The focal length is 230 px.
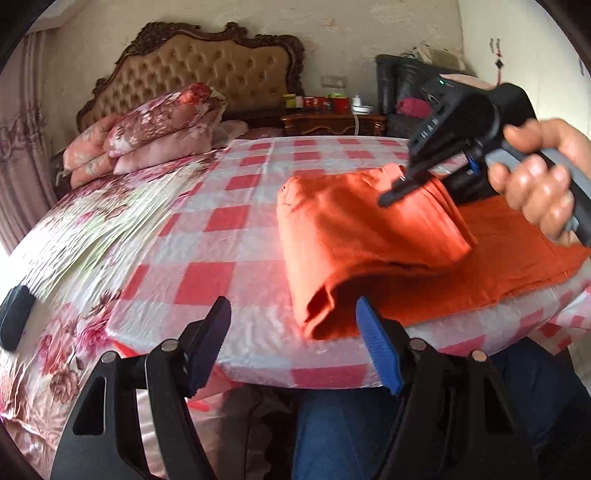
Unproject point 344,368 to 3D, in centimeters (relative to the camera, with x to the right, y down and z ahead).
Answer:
(3.7, 9.2, 14.6)

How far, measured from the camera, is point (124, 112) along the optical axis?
1.257 metres

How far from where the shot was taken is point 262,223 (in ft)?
0.929

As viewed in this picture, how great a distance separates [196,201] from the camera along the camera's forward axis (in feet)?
1.158

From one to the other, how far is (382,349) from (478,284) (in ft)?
0.577

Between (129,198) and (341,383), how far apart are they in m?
0.962

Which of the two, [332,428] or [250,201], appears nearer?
[332,428]

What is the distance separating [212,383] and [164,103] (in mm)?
1204

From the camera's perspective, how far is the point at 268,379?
0.161 m

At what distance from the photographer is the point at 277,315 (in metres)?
0.182

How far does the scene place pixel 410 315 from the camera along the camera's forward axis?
0.529 ft

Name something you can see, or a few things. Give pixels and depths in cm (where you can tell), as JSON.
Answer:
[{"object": "red-and-white checked cloth", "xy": [229, 218], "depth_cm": 30.0}, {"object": "orange pants", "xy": [354, 236]}]

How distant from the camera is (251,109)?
1354 mm

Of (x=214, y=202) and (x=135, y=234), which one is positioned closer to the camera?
(x=214, y=202)

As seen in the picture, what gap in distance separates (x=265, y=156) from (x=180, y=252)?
0.321 metres

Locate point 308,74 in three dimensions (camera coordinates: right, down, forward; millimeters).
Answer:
(99, -1172, 1262)

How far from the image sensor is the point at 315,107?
122.9 centimetres

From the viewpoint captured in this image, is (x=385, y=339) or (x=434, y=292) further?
(x=434, y=292)
